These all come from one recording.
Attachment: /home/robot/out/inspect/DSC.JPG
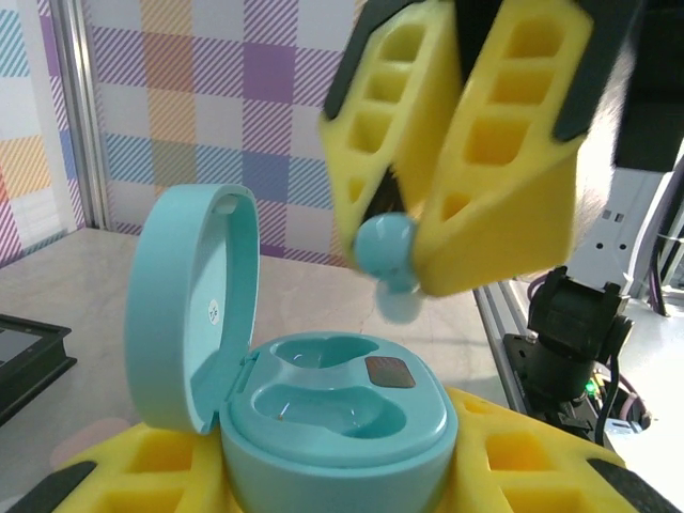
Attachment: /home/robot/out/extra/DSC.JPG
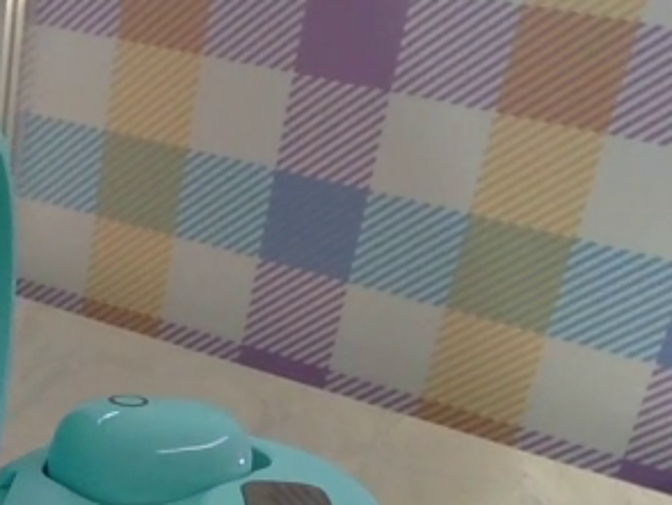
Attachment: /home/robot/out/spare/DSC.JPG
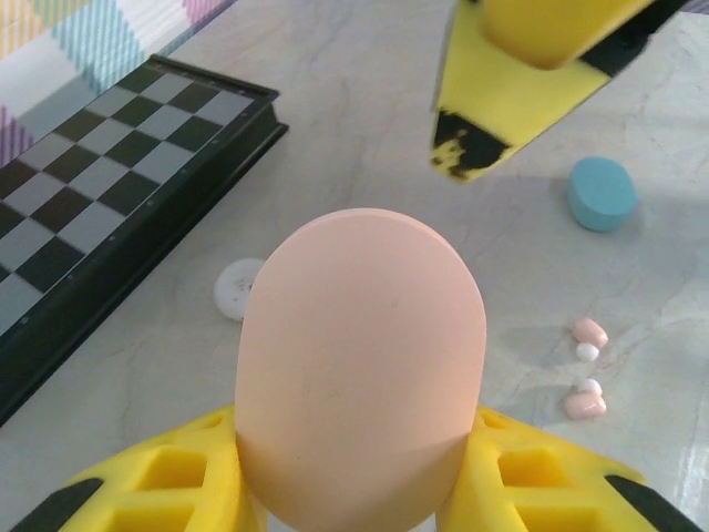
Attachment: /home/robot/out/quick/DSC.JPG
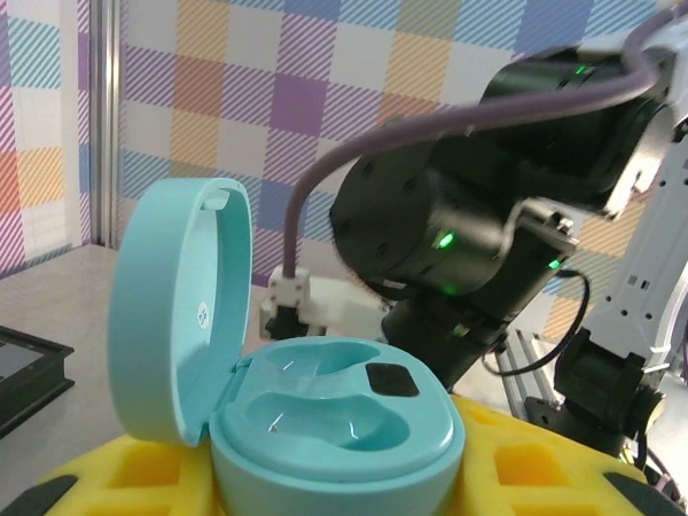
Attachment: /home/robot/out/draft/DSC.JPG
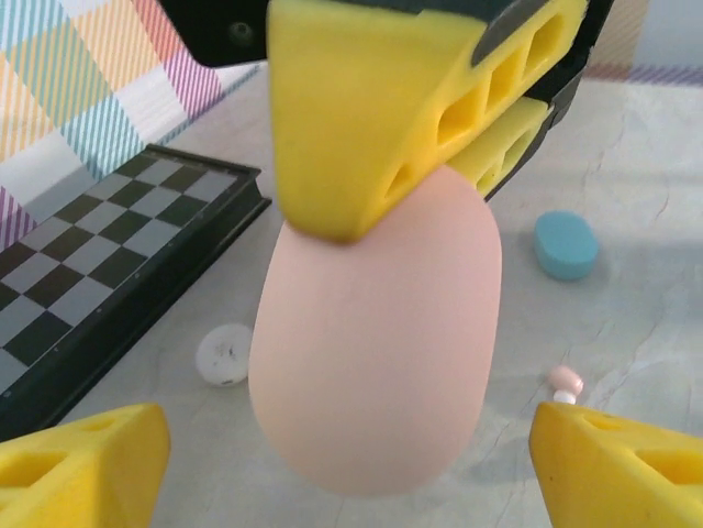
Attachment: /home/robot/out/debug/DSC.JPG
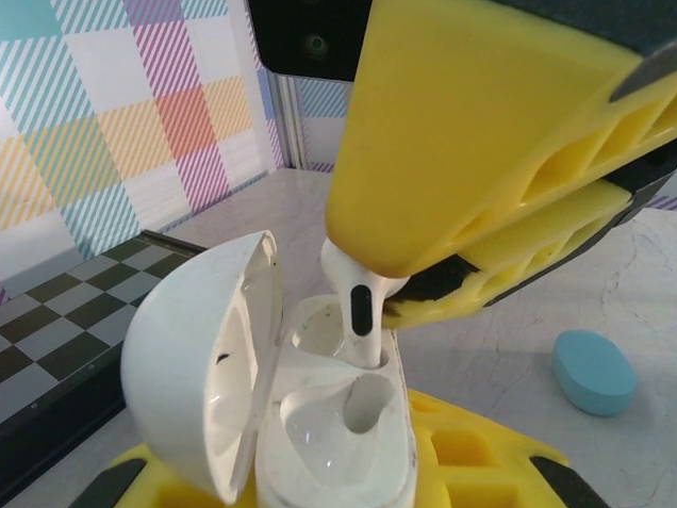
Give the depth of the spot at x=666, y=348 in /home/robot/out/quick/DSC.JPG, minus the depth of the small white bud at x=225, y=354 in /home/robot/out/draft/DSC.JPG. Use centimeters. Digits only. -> 7.9
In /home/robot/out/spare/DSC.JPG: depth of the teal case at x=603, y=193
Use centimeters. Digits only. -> 31.8
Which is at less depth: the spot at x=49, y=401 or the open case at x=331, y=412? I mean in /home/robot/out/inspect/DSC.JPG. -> open case at x=331, y=412
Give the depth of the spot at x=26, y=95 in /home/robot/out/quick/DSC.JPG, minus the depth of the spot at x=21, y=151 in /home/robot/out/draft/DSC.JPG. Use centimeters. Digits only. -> 15.0
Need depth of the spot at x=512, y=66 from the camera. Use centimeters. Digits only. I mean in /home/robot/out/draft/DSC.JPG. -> 7.3
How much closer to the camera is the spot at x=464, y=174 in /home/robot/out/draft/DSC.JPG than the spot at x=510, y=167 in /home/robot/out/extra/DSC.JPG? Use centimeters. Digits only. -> 70.1
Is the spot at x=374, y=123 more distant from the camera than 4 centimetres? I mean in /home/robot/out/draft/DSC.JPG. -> Yes.
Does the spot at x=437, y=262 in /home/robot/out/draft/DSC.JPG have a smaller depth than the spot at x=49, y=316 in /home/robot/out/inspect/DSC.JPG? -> Yes.
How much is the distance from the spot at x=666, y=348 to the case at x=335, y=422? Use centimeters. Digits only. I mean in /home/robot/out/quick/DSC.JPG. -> 43.7
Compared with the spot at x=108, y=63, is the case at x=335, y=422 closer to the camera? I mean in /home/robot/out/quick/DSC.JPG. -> Yes.
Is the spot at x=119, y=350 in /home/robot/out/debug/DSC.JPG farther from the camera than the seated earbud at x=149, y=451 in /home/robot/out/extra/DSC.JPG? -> Yes.
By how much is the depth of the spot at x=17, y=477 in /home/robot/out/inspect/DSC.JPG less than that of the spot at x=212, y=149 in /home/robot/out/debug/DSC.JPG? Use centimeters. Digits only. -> 34.4
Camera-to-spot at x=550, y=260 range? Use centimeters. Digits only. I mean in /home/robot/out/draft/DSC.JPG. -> 32.7
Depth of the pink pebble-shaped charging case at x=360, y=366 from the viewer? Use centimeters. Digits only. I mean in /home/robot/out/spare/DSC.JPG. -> 6.6
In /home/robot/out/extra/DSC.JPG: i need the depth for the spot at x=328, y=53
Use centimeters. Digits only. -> 80.0
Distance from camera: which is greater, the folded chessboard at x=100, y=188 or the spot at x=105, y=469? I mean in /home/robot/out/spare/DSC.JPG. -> folded chessboard at x=100, y=188
